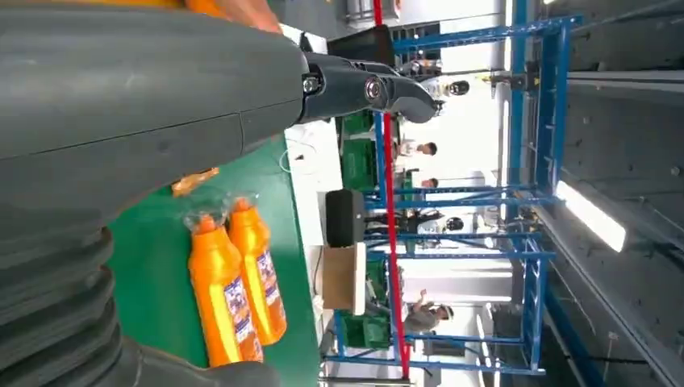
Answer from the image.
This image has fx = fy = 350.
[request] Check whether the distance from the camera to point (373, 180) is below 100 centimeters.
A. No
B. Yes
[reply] A. No
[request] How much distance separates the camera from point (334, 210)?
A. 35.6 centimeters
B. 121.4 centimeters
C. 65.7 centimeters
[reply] B. 121.4 centimeters
